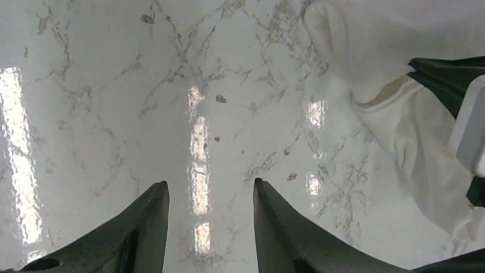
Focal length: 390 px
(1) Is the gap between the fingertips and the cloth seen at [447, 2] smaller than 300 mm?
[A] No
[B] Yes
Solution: [A] No
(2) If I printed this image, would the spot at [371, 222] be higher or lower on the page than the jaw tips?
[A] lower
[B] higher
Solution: [A] lower
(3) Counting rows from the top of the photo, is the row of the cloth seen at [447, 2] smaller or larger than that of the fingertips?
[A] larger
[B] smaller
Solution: [B] smaller
